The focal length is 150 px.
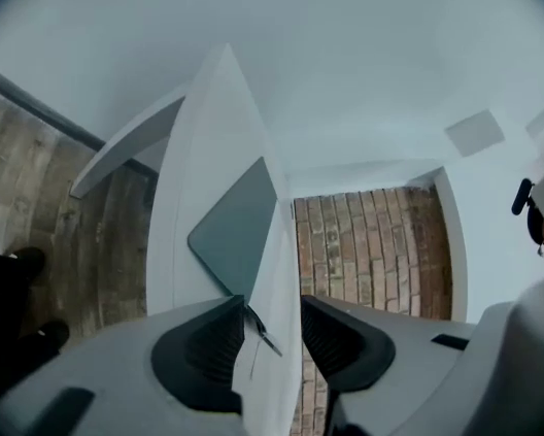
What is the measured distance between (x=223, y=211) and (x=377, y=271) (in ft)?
2.175

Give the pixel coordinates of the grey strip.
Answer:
[239, 230]

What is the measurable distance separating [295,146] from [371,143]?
27.7cm

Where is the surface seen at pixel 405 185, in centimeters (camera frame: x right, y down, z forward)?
(61.6, -15.5, 58.1)

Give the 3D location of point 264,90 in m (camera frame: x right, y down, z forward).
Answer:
(-0.023, -0.352, 0.359)

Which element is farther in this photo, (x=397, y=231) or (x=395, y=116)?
(x=397, y=231)

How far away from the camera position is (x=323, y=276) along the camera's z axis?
1.944 ft

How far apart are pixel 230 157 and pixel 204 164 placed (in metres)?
0.039

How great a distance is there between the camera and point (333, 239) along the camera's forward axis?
2.027 ft

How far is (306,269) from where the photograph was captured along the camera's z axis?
616 millimetres

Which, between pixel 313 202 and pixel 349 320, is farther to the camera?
pixel 313 202

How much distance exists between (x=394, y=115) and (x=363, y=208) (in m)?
0.387

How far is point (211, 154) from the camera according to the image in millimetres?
137

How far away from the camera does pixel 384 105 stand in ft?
1.231

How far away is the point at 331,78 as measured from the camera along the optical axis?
0.320 meters

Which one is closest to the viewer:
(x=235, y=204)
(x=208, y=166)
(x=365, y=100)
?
(x=208, y=166)

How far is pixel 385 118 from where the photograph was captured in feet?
1.391

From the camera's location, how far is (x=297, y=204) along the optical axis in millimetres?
693
